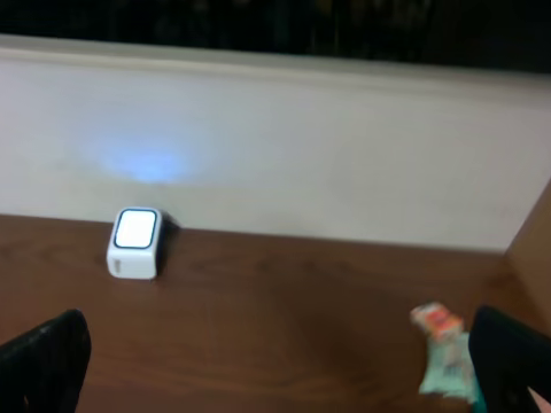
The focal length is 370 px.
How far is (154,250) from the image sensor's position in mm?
687

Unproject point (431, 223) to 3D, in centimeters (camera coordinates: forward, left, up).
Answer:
(80.2, -33.5, -3.6)

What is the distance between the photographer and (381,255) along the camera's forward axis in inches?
32.11

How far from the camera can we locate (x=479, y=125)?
2.144ft

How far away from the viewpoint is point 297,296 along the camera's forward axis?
716 millimetres

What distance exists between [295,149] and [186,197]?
25.1 cm

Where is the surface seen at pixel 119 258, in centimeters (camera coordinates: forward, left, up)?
(67.8, 28.4, -9.5)

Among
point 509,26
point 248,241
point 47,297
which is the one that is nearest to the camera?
point 509,26

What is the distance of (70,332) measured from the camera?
82 millimetres

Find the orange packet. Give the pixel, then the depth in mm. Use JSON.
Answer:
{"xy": [437, 319], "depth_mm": 658}

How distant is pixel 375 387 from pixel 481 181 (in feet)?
1.439

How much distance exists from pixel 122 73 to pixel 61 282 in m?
0.406

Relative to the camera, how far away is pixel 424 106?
0.631 metres

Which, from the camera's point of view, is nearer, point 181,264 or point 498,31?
point 498,31

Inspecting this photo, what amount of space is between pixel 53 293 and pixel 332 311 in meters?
0.518

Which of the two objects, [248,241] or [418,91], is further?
[248,241]

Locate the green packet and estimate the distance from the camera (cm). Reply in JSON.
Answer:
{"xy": [447, 369], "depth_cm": 59.3}

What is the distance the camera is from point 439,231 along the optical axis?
2.678 ft

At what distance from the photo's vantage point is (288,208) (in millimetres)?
782
